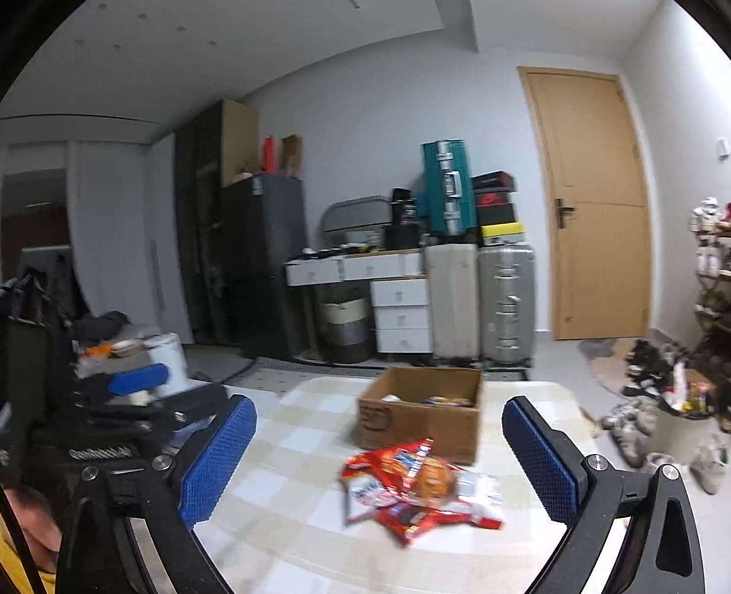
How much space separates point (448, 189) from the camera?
1.923m

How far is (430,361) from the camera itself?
6.915 feet

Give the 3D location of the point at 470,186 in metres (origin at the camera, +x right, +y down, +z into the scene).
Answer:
(0.711, -0.770, 1.898)

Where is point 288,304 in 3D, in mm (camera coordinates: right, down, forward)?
(-651, 56, 2509)

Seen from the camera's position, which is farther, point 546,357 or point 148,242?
point 148,242

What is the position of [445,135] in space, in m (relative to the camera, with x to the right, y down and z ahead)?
(0.655, -1.381, 2.237)

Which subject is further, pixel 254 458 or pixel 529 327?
pixel 529 327

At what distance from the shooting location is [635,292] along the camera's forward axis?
184.0 centimetres

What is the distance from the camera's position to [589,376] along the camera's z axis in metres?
1.505

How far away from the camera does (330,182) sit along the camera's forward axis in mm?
2688

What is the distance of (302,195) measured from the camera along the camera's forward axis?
2.753 metres

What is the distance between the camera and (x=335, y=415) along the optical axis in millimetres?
681

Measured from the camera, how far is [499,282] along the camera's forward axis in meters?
1.785

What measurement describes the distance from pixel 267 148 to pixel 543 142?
2534 millimetres

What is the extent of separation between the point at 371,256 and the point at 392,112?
142.6 centimetres

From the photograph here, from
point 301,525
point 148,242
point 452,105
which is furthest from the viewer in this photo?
point 148,242

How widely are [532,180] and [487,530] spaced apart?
97.81 inches

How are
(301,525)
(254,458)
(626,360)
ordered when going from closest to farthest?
(301,525) < (254,458) < (626,360)

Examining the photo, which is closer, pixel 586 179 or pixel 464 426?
pixel 464 426

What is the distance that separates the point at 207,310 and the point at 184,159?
177.2 centimetres

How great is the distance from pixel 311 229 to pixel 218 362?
1559 mm

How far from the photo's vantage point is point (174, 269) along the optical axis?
9.882 feet

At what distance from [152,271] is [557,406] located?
163.47 inches
